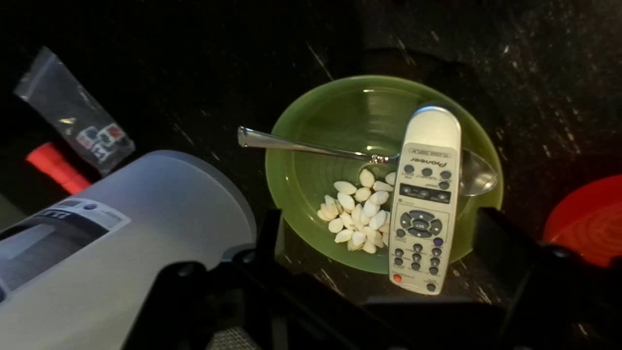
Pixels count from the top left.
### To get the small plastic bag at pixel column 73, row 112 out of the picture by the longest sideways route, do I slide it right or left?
Right.

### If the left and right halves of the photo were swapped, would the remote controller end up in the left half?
Yes.

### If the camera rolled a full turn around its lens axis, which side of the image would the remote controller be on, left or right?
Right.

